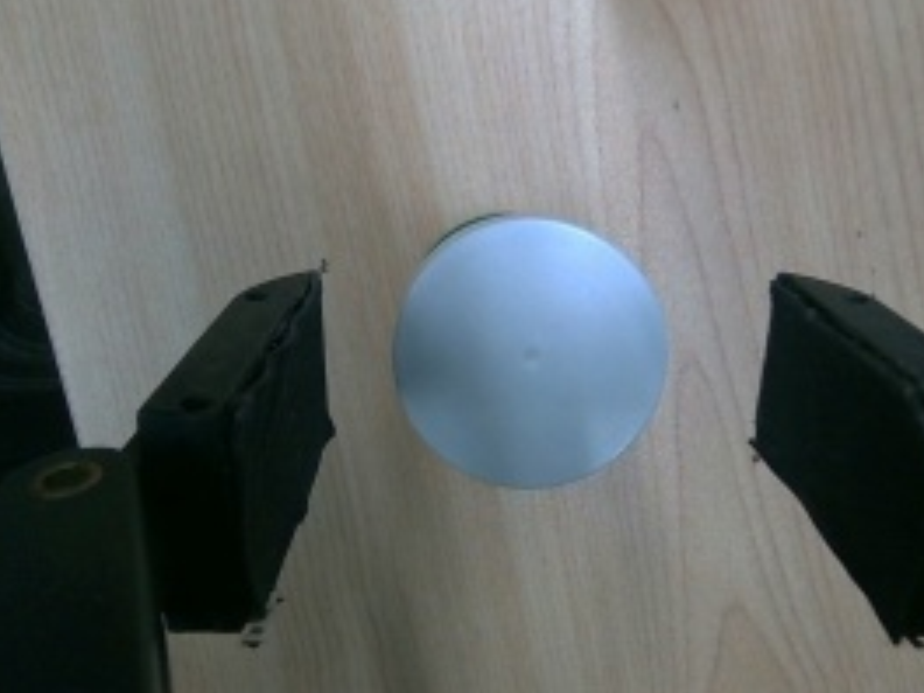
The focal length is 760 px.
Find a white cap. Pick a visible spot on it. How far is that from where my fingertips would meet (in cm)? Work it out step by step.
Where the fingertips would meet: at (538, 320), depth ≈ 11.2 cm
White cap: at (533, 344), depth ≈ 10.9 cm
Ahead = object depth − fingertip depth = 10.9 − 11.2 = -0.3 cm
Right of the fingertips ≈ -0.1 cm
Down from the fingertips ≈ 0.3 cm
Total distance = √(ahead² + right² + down²) = √((-0.3)² + (-0.1)² + 0.3²) = 0.4 cm
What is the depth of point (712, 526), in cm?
17.1
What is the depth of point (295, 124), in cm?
16.0
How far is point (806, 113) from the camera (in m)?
0.163
